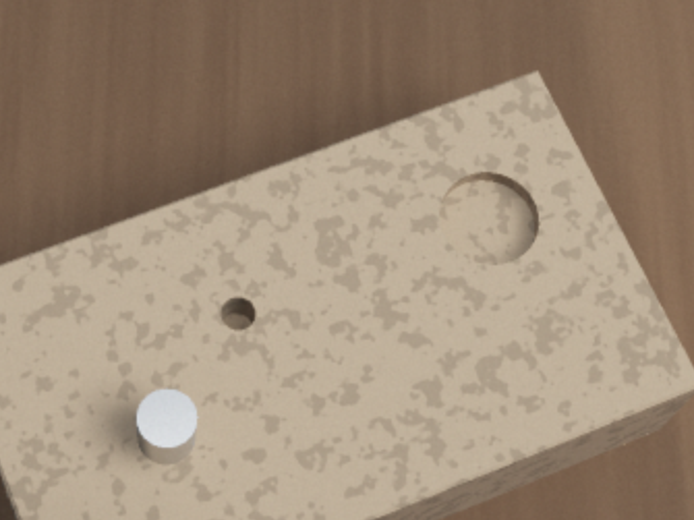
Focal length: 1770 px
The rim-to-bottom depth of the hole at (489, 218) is 0.003 m.
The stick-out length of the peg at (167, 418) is 0.009 m.
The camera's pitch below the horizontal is 68 degrees.
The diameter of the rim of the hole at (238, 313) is 0.005 m.
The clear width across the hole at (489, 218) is 0.015 m.
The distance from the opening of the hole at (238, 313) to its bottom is 0.007 m.
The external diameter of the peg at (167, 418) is 0.008 m.
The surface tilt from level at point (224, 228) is 0 degrees.
